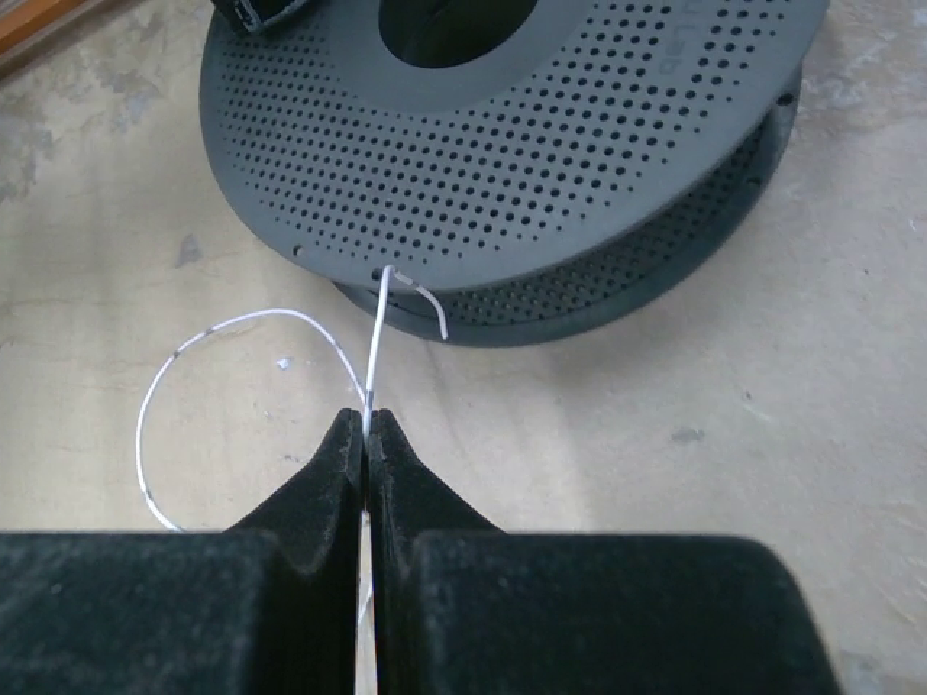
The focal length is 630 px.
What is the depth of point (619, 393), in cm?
21.0
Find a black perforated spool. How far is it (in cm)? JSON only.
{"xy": [477, 170], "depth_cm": 17.6}
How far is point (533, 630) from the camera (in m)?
0.031
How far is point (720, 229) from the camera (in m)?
0.203
